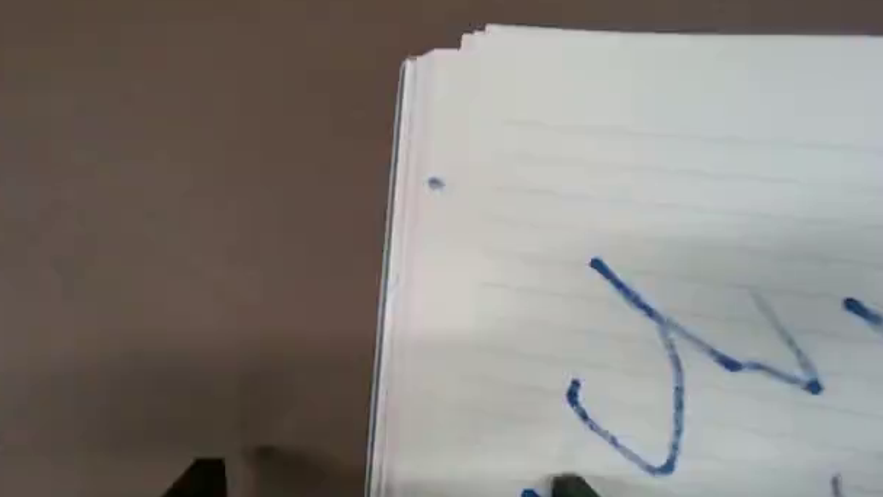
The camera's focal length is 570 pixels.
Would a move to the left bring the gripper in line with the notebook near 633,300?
Nope
